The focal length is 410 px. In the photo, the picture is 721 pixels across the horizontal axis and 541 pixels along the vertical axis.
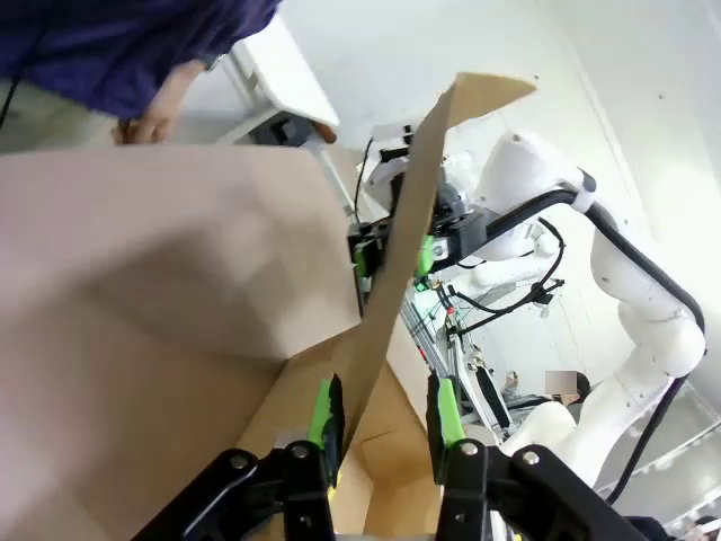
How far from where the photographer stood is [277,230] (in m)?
0.51

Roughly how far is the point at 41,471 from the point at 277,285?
12.81 inches

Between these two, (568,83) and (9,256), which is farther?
(568,83)

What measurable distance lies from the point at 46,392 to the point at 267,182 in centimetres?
42.5

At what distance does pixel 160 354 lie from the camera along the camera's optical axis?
0.25m

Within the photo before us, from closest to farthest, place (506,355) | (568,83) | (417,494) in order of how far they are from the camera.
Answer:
(417,494), (568,83), (506,355)

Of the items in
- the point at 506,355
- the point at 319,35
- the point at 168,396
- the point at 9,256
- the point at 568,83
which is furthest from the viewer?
the point at 506,355

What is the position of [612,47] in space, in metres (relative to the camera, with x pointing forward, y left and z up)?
(2.080, -1.701, 1.546)

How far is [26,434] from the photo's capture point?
0.14m

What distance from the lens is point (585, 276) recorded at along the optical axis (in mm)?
3161

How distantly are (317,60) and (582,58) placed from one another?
207.7cm

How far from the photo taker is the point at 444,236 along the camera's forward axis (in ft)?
1.39

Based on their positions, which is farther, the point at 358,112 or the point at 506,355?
the point at 506,355

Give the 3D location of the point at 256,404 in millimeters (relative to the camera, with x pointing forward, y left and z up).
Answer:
(322, 87, -106)

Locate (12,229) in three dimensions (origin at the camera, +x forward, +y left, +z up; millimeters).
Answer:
(173, 201, 27)

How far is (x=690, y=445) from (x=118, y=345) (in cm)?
379.3

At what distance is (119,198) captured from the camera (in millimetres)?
271

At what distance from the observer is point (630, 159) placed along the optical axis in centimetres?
270.9

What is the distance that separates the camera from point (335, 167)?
1619mm

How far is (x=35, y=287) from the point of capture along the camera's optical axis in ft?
0.58

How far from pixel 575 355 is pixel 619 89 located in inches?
92.35

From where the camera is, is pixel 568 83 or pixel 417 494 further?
pixel 568 83

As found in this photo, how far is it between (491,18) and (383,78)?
1.01 metres
